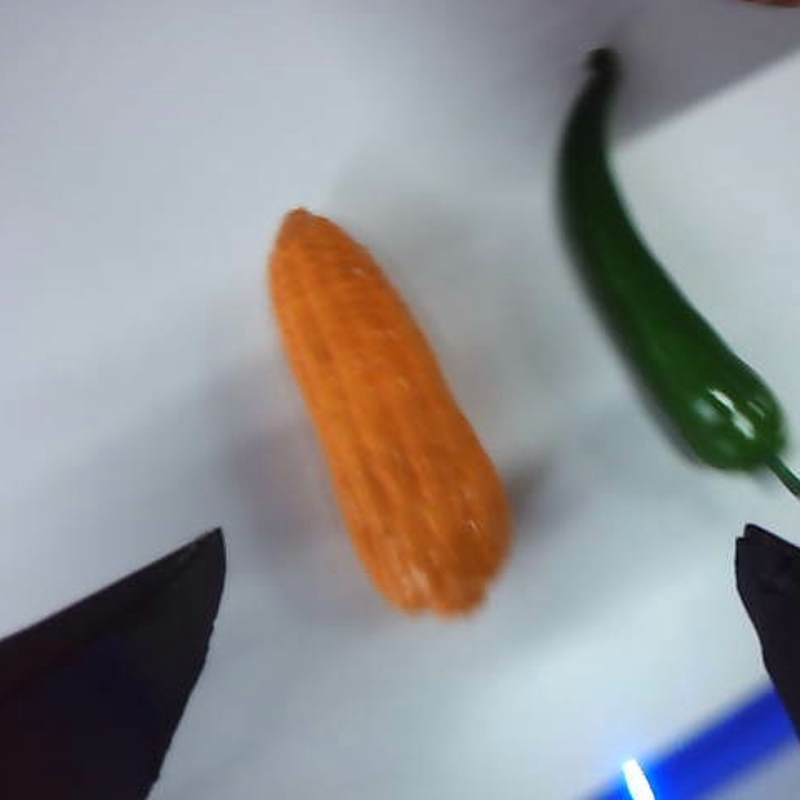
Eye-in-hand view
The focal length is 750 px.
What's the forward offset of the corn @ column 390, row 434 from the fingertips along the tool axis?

75 millimetres

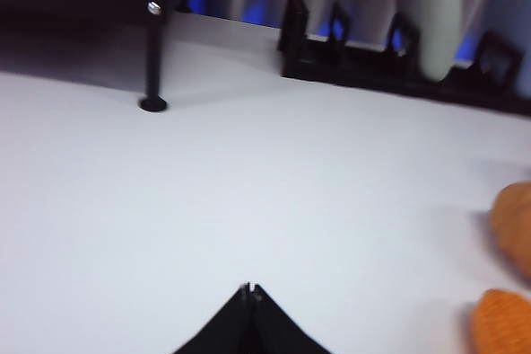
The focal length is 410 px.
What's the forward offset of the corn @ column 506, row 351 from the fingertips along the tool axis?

58 millimetres

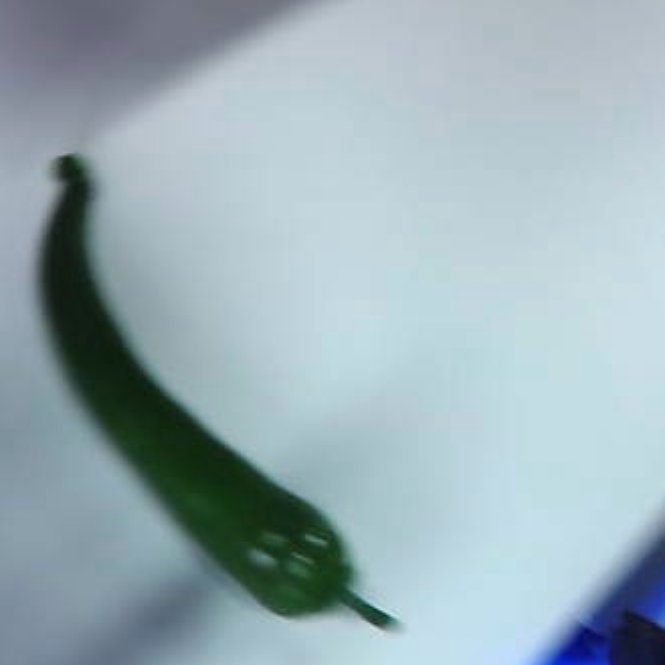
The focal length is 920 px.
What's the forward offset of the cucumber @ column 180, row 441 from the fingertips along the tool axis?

118 millimetres

